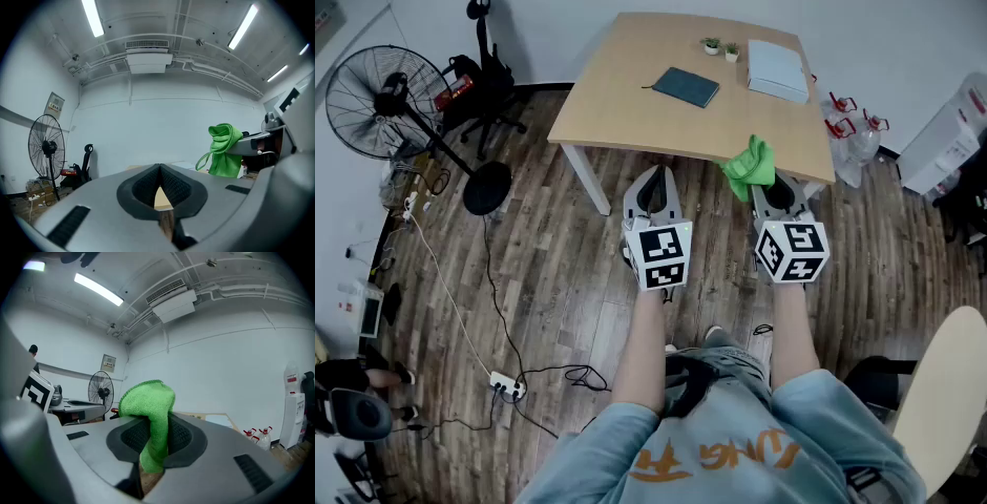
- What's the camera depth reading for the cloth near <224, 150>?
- Seen from the camera, the cloth near <224, 150> lies at a depth of 0.12 m.
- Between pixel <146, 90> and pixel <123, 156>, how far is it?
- Between pixel <123, 156> and pixel <146, 90>, the distance is 1.63 m.
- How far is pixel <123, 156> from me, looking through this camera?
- The camera sees pixel <123, 156> at a depth of 1.37 m.
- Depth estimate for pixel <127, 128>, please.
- Looking through the camera, pixel <127, 128> is about 1.51 m away.
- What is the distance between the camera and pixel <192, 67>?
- From the viewpoint of this photo, pixel <192, 67> is 1.46 m away.
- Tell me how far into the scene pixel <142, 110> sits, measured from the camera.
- The estimated depth of pixel <142, 110> from the camera is 1.62 m.
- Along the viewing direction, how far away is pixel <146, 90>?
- The range from the camera to pixel <146, 90> is 1.76 m.
